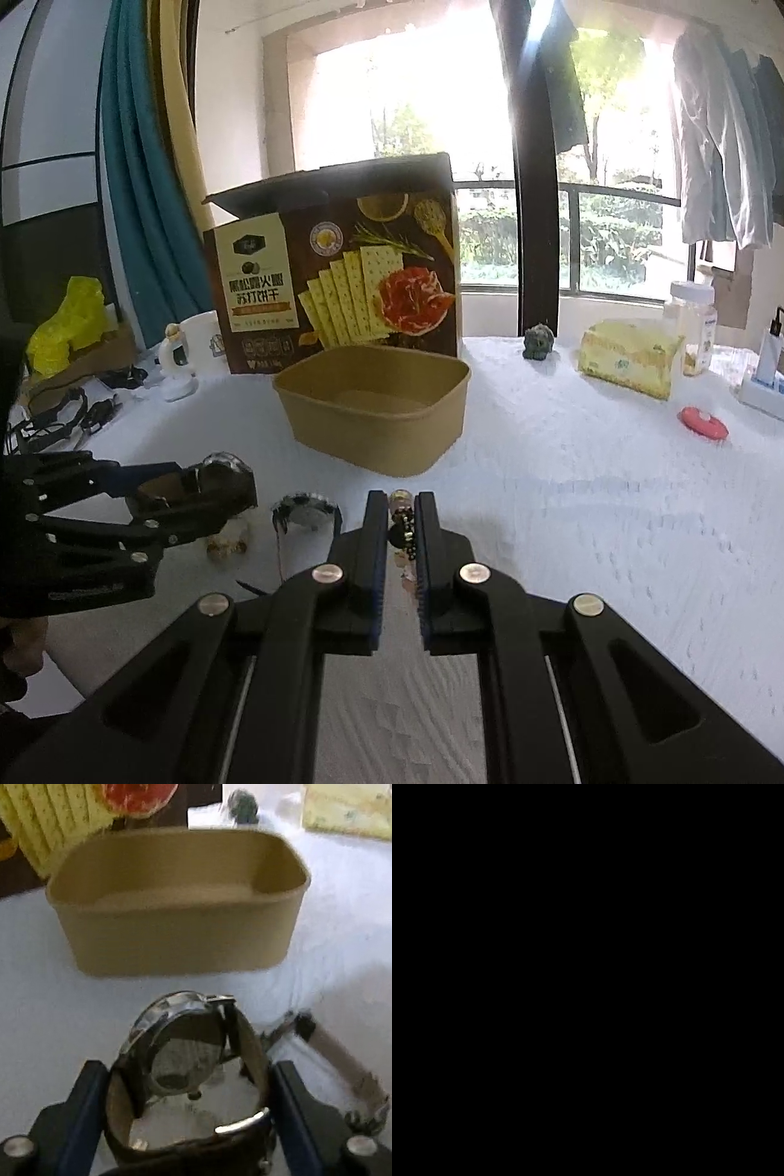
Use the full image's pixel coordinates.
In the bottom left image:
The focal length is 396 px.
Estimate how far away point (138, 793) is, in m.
0.34
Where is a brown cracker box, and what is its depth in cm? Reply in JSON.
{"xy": [12, 787], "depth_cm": 28.9}
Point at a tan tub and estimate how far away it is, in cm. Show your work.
Location: (182, 916)
Edge pixels: (51, 906), (304, 896)
Size in pixels = sqrt((304 - 51)^2 + (906 - 896)^2) = 253 px
Physical size ≈ 14.6 cm
Distance from the camera = focal length * physical size / size in pixels = 396 * 14.6 / 253 = 22.9 cm
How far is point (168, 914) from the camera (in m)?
0.21
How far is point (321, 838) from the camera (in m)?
0.42
